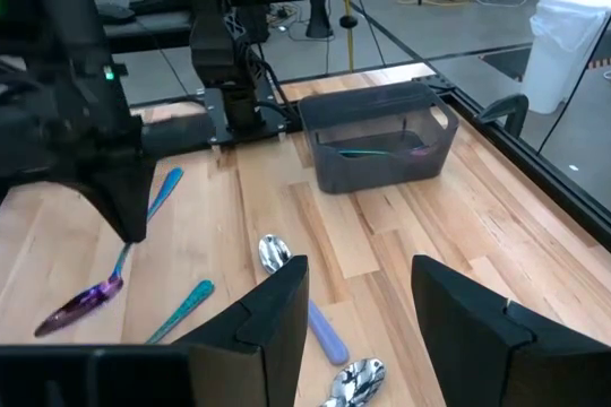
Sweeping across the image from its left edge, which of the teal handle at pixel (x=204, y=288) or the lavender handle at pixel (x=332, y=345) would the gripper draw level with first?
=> The teal handle
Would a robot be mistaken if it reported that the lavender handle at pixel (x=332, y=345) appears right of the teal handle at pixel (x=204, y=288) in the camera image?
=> No
